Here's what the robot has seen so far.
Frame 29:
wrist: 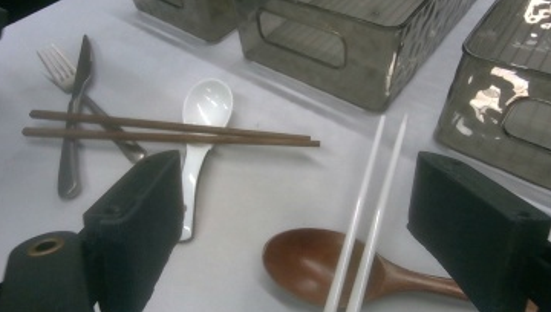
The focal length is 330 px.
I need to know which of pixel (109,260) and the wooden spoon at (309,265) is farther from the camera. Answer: the wooden spoon at (309,265)
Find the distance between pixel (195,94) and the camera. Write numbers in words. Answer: twenty-seven centimetres
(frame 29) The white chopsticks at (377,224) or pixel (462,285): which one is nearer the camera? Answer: pixel (462,285)
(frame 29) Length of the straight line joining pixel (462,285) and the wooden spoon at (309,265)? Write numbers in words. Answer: eleven centimetres
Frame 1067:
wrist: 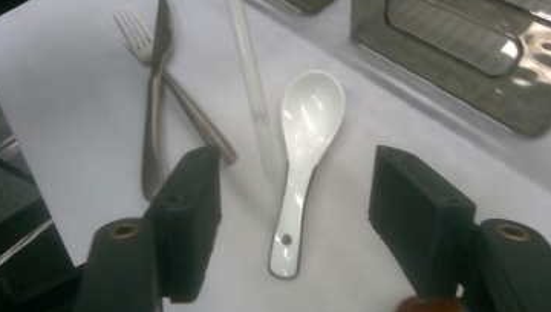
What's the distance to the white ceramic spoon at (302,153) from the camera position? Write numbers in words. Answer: twenty-one centimetres
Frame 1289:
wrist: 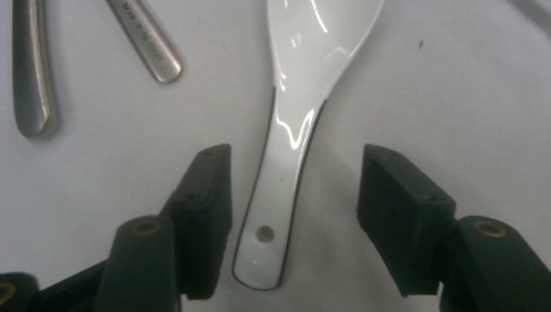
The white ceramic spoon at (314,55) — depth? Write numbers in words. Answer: twelve centimetres
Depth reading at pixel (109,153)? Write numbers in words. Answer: thirteen centimetres
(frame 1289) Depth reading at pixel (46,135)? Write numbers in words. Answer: thirteen centimetres
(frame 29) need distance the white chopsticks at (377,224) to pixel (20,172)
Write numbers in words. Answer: twenty-eight centimetres
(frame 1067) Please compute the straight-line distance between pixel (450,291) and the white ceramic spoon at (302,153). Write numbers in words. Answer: fourteen centimetres
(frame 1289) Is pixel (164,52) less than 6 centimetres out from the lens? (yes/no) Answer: no
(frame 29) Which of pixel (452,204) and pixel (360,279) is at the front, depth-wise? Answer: pixel (452,204)
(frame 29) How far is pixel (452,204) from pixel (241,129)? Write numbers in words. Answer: twenty centimetres
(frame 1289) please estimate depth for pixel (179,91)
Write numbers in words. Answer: thirteen centimetres
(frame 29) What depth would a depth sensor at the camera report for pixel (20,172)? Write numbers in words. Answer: twenty-seven centimetres
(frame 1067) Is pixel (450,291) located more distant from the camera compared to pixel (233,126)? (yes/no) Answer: no
